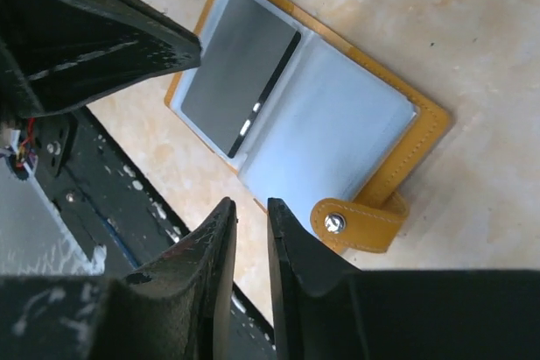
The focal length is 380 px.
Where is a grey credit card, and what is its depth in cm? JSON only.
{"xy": [253, 42], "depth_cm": 21.3}
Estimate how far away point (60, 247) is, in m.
0.394
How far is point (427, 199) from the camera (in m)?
0.175
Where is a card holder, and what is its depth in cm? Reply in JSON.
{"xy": [333, 165], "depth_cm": 18.7}
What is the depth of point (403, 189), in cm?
18.1
